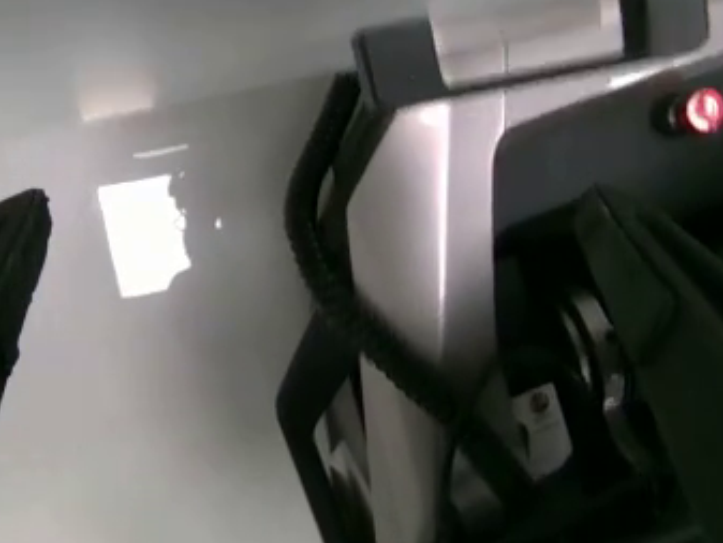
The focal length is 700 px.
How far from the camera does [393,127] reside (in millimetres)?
407

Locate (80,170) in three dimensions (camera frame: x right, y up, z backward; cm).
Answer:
(-24.1, 8.6, -57.2)

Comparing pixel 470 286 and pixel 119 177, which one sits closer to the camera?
pixel 470 286

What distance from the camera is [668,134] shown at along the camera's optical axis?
1.481 ft

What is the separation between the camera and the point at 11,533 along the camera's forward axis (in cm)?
63.8

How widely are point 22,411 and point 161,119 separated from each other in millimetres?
299

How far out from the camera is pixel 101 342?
2.032 feet

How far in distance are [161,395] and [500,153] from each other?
15.55 inches

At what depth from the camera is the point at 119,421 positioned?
64.1cm

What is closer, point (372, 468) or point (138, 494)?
point (372, 468)

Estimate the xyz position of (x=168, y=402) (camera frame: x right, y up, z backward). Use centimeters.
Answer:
(-18.4, -12.3, -64.8)

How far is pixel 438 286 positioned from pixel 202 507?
15.68 inches

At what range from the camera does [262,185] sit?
612 millimetres

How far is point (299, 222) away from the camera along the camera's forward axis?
0.46 meters

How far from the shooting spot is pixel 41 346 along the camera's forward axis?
1.995 ft

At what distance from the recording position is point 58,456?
63.4 centimetres

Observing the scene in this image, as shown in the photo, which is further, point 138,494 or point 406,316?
point 138,494

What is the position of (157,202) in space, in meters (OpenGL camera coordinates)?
(-0.179, 0.060, -0.595)

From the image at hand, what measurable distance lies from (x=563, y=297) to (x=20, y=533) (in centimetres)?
53.6

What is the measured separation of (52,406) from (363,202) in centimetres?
38.4

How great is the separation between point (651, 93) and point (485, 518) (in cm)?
28.8
